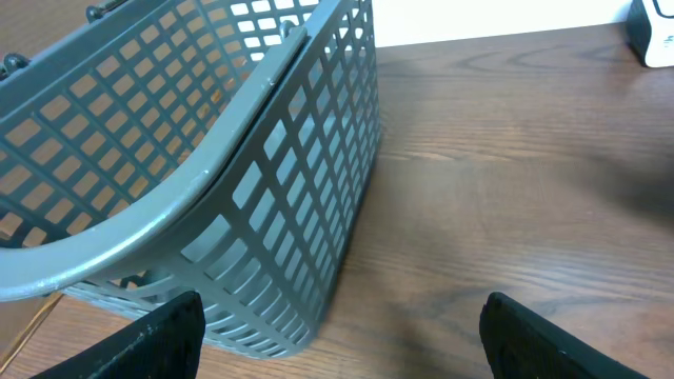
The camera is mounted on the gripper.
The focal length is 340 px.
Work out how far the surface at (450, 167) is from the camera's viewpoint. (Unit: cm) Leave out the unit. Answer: 47.1
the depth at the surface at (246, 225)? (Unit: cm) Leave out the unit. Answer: 19.0
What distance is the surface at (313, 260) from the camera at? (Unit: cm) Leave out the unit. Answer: 29.3
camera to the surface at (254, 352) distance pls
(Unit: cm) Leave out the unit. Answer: 29.0
